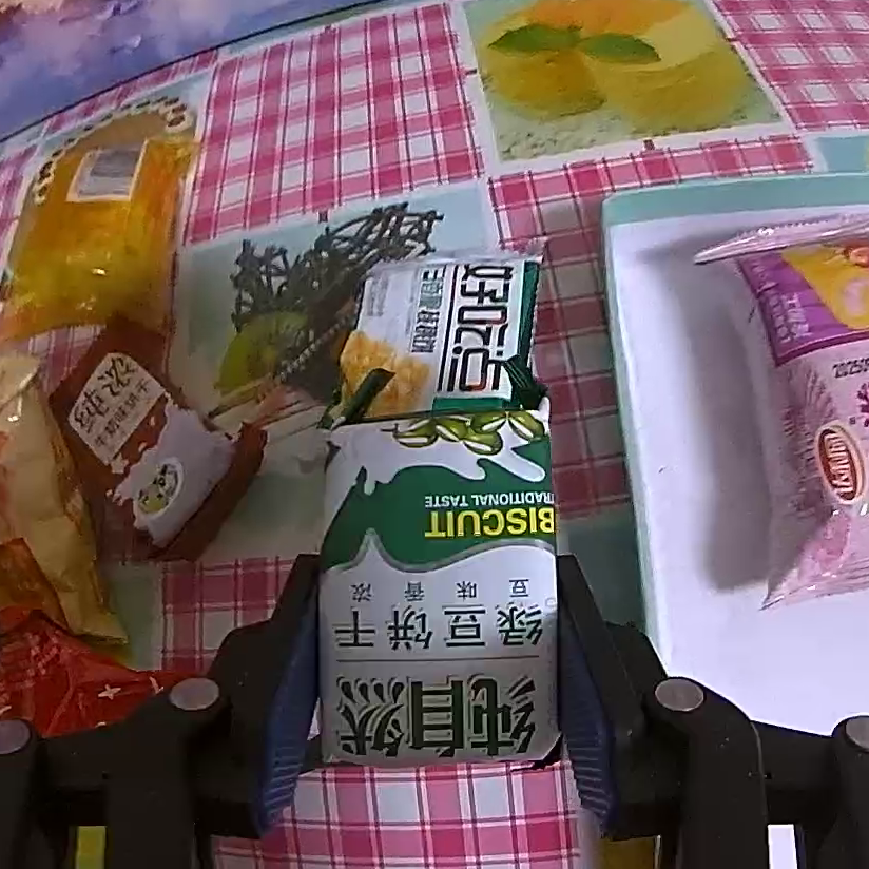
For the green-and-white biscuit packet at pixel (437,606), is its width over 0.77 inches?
yes
